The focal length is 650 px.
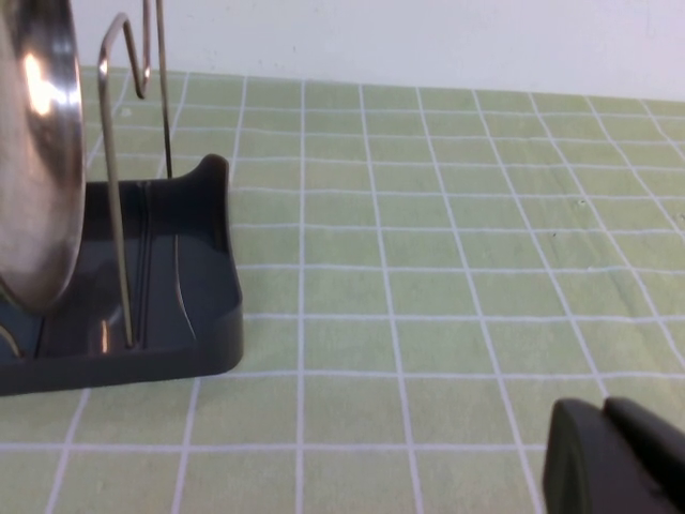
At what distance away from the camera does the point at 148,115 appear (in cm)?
56.8

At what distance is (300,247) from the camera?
428mm

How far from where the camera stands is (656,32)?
608 millimetres

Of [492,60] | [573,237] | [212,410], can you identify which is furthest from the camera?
[492,60]

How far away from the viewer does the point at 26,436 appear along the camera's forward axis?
30.3 centimetres

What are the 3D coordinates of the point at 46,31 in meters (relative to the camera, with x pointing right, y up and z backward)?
(-0.149, 0.121, -0.331)

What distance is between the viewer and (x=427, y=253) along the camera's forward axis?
1.417 ft

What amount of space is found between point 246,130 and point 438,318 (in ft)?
0.86

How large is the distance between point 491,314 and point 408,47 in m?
0.33

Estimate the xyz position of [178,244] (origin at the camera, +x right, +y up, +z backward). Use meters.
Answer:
(-0.105, 0.017, -0.421)

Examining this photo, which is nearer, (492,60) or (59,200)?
(59,200)

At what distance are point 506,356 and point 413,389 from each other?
0.06m

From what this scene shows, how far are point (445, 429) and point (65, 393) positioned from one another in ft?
0.62

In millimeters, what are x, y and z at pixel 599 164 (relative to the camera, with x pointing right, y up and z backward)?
(215, 88, -542)

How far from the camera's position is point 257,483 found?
0.959 ft

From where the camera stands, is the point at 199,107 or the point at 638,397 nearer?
the point at 638,397

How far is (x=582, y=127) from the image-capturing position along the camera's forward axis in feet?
1.94

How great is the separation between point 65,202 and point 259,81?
31.9 centimetres

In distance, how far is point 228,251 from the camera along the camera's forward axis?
0.41 meters

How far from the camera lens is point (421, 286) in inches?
15.95

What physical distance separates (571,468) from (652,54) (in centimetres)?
63.0

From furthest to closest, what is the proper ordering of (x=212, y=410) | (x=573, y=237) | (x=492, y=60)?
(x=492, y=60)
(x=573, y=237)
(x=212, y=410)
